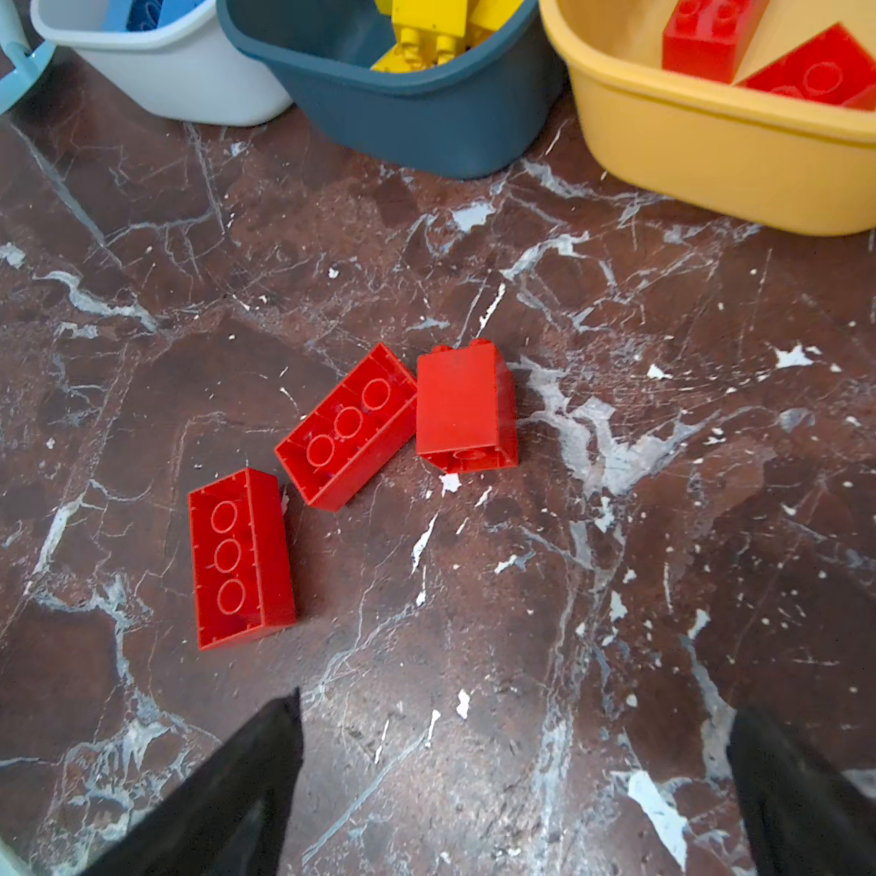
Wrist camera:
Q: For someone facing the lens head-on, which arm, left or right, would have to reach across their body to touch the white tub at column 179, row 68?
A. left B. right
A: A
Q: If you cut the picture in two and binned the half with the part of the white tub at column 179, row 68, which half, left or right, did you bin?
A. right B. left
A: B
